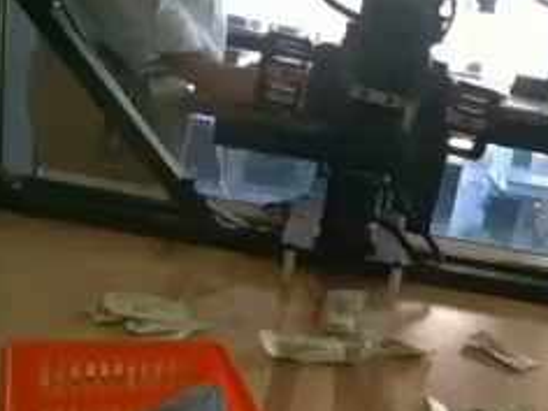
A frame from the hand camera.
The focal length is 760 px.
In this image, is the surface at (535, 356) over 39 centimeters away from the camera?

Yes.

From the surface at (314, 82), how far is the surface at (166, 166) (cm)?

22 centimeters.

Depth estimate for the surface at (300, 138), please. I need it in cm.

74 centimeters.

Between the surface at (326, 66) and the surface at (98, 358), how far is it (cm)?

28 centimeters.

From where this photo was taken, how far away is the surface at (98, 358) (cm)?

41 centimeters.

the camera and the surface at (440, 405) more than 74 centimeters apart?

No.

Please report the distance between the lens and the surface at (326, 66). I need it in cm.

58 centimeters.

